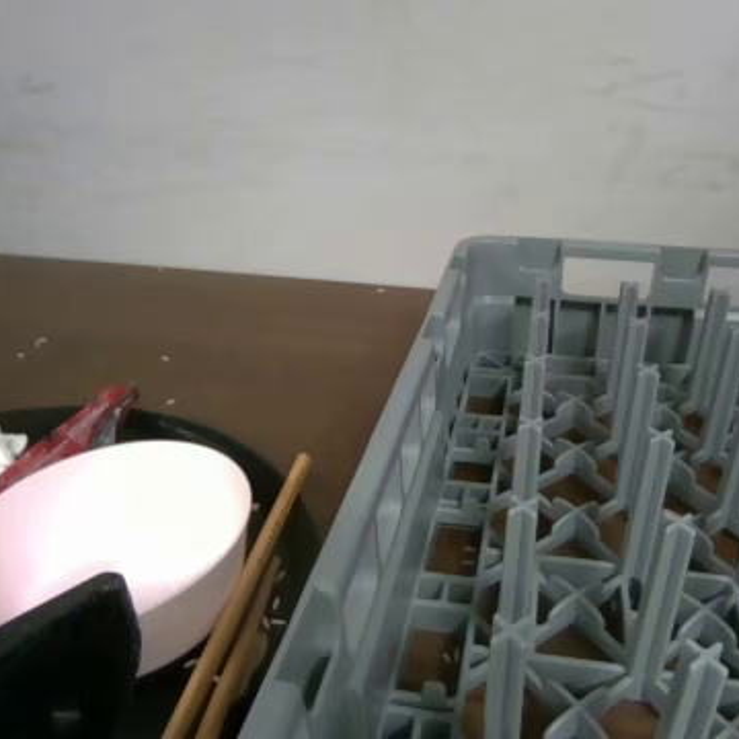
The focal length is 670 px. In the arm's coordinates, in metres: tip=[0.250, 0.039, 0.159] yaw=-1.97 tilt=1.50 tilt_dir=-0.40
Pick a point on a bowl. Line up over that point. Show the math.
Bowl: at (105, 536)
Spot straight below the gripper: below the image
Offset right in the image ≈ -0.164 m
Offset up in the image ≈ 0.174 m
Image right, in the arm's axes = (cos(yaw), sin(yaw)) = (cos(-1.97), sin(-1.97)) = (-0.389, -0.921)
Image up, in the arm's axes = (-sin(yaw), cos(yaw)) = (0.921, -0.389)
Move = offset right · image right + offset up · image up = -0.164 · (-0.389, -0.921) + 0.174 · (0.921, -0.389) = (0.224, 0.083) m
Goal = tip + move = (0.250, 0.039) + (0.224, 0.083) = (0.474, 0.122) m
Length of the move = √(0.224² + 0.083²) = 0.239 m
Already lined up (within 0.02 m)? 0.239 ≥ 0.02, so no
